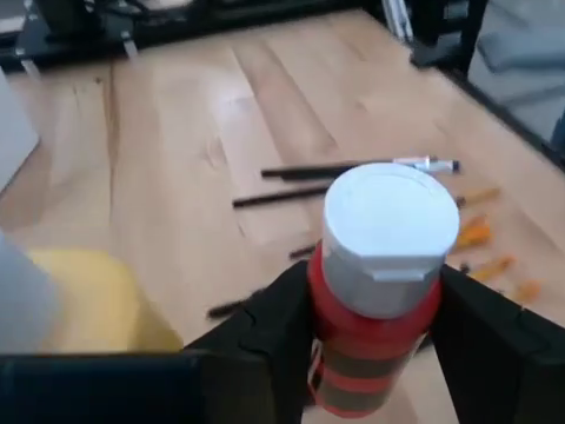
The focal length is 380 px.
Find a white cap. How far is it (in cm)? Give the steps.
Pixel: (390, 207)
Opposite edges: (388, 318), (393, 164)
Size in the image = sqrt((393 - 388)^2 + (318 - 164)^2) = 154 px
True size ≈ 3.2 cm
Distance from the camera = focal length * true size / size in the image = 380 * 3.2 / 154 = 7.9 cm
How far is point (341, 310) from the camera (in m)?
0.082
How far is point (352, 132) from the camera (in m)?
0.340
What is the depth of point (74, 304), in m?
0.072
